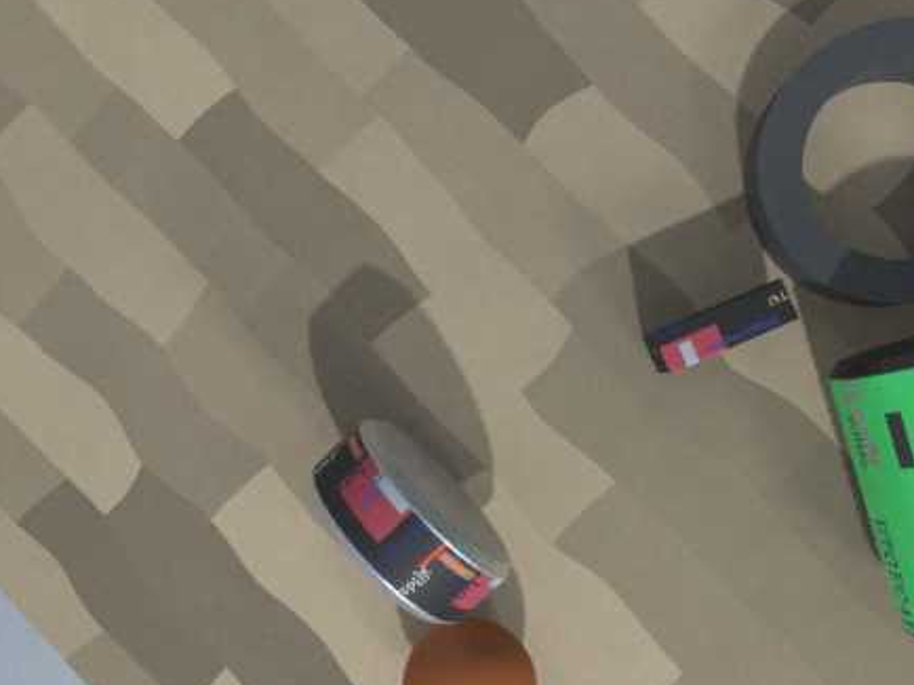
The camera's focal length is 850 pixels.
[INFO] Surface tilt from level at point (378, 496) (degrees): 21
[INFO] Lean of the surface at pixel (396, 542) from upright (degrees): 88
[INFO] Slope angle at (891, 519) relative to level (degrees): 72
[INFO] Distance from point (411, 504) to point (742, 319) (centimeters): 14.6
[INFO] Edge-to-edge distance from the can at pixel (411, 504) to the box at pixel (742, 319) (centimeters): 9.7
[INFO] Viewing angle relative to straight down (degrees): 6
